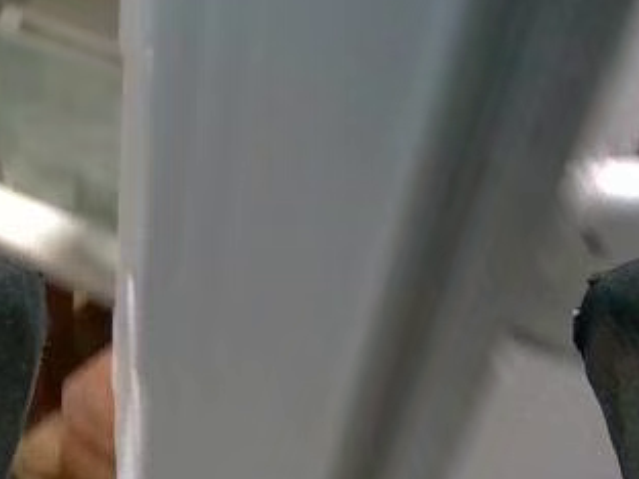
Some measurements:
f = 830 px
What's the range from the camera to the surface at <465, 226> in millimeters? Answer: 207 mm
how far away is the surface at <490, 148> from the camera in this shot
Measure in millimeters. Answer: 195 mm
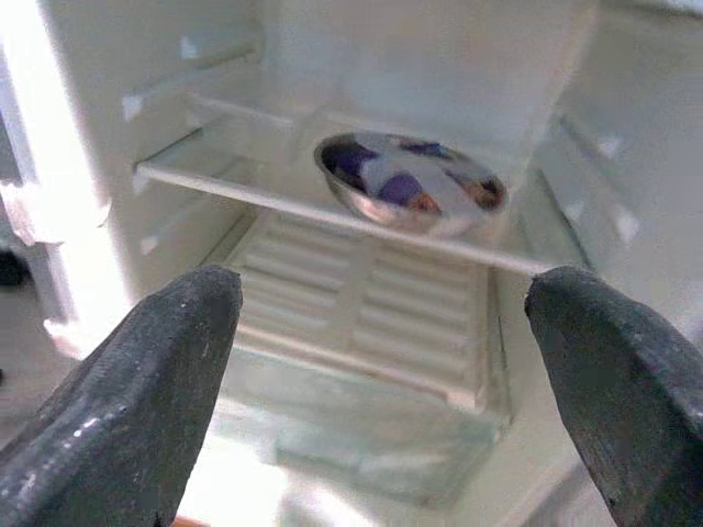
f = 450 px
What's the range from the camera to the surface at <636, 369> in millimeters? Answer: 65 mm
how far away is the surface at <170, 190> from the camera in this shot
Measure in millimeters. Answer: 380 mm
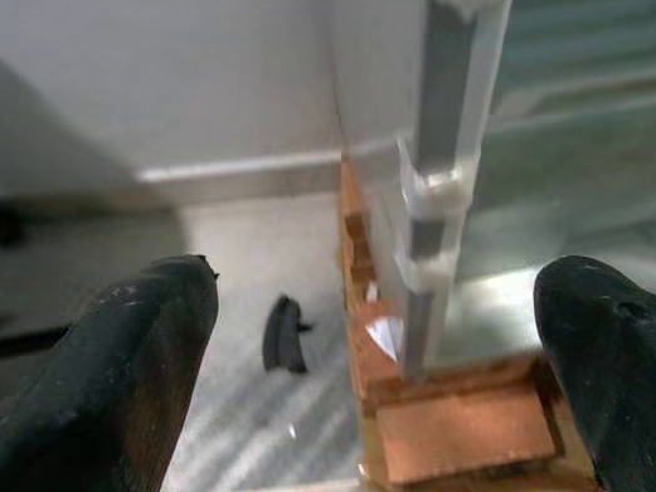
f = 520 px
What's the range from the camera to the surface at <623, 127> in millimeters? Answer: 339 mm
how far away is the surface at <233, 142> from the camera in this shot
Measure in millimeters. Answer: 804 mm
